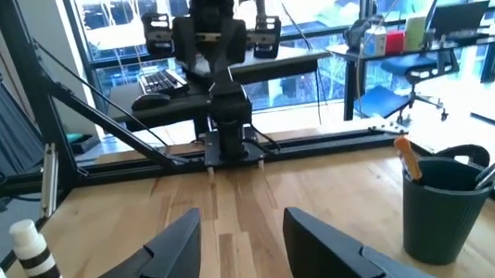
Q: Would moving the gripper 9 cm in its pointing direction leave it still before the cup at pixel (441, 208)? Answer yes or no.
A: yes
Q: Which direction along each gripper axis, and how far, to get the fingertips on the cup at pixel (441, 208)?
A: 21.8 cm right, 9.3 cm down, 17.6 cm forward
